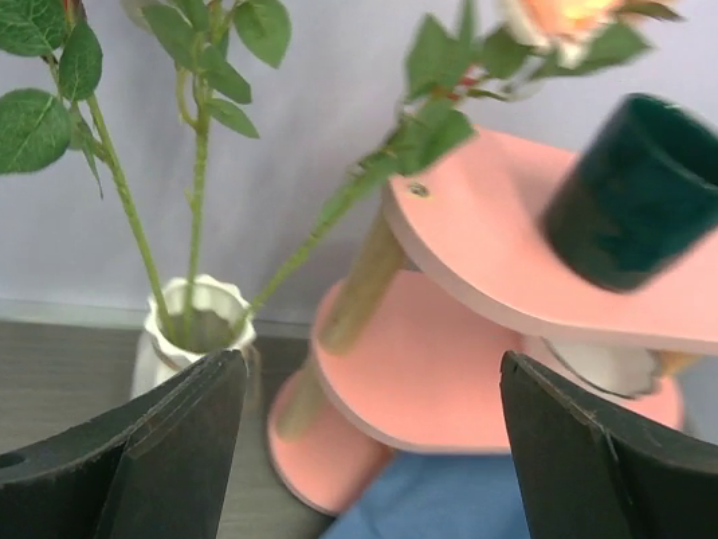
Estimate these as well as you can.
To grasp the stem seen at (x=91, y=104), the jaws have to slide left.
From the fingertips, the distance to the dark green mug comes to 199mm.
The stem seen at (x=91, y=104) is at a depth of 255mm.
